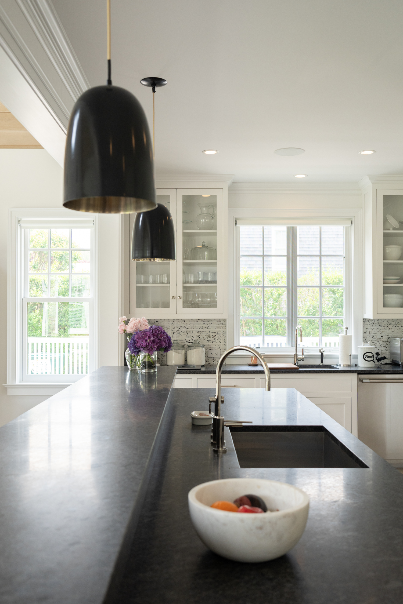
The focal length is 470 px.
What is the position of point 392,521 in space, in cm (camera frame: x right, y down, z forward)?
(50, 58, 122)

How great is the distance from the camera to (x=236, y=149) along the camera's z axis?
11.9ft

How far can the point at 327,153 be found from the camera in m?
3.74

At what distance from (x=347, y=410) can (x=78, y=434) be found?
3.32 meters

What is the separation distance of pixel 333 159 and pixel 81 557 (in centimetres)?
376

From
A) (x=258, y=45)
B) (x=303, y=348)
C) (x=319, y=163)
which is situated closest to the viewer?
(x=258, y=45)

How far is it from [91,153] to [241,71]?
1718 millimetres

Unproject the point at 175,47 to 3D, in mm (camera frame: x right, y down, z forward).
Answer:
(-120, -1193, 2176)

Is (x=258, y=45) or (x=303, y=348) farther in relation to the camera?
(x=303, y=348)

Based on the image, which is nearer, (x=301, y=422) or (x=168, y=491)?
(x=168, y=491)

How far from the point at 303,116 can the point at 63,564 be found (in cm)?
290

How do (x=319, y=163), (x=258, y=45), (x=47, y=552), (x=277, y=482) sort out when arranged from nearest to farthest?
(x=47, y=552) → (x=277, y=482) → (x=258, y=45) → (x=319, y=163)

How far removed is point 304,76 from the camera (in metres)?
2.46

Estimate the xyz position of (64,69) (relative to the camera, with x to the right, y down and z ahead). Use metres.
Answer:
(-0.67, -1.14, 2.29)

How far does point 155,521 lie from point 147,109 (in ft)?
8.03

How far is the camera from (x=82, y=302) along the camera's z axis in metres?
4.34

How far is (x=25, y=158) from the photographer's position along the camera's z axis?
4156 millimetres

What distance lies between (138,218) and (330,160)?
7.36 feet

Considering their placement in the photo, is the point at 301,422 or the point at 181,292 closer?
the point at 301,422

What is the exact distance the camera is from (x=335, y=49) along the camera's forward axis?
221 cm

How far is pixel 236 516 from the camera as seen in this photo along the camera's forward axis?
36.0 inches

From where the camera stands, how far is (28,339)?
428 centimetres

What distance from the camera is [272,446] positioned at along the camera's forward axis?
7.20ft
